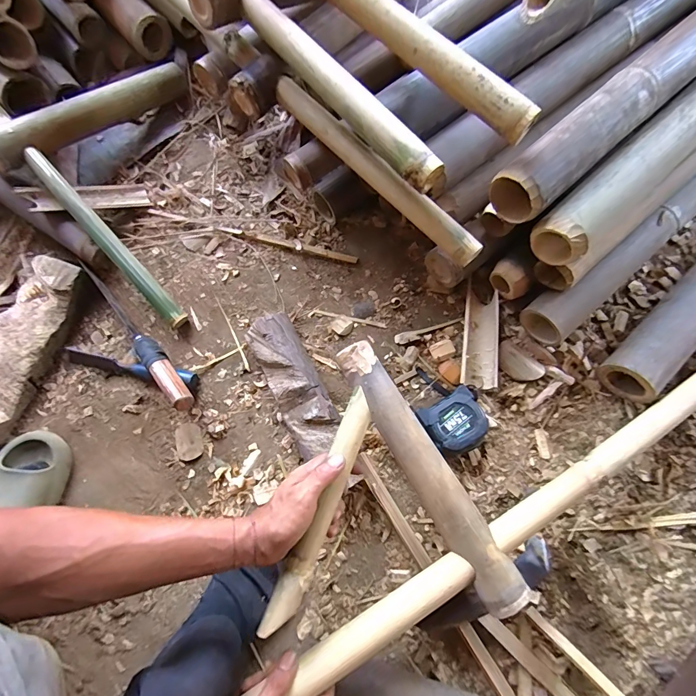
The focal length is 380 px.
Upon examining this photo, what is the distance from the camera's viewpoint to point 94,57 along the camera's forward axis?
2.333 feet

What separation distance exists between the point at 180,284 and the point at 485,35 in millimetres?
585

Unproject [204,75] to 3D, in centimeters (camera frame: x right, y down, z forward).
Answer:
(-22.5, -42.8, 60.5)

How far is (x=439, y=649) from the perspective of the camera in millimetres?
494

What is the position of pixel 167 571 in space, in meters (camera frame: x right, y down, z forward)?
(-0.158, 0.196, 0.336)

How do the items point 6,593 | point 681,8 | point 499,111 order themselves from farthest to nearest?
point 681,8 → point 499,111 → point 6,593

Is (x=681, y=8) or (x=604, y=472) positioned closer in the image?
(x=604, y=472)

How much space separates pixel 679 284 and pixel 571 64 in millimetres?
364

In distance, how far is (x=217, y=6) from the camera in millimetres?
485

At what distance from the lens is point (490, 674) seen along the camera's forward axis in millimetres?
481

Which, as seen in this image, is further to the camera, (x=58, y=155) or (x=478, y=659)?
(x=58, y=155)

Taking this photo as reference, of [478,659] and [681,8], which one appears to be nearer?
[478,659]

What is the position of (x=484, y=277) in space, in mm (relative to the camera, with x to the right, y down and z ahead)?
(225, -117, 635)

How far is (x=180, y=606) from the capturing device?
1.692 ft

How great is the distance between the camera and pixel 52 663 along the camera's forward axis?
490 mm

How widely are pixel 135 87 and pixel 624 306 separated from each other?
90.0 cm

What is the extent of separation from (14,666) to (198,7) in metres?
0.824

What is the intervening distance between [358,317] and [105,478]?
46.1 centimetres

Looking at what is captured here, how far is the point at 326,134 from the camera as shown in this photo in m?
0.518

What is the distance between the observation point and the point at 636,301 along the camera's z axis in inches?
24.24

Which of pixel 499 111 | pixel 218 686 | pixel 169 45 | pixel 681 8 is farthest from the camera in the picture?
pixel 169 45

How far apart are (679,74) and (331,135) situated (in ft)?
1.548

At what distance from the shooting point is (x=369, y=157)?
50.0 cm
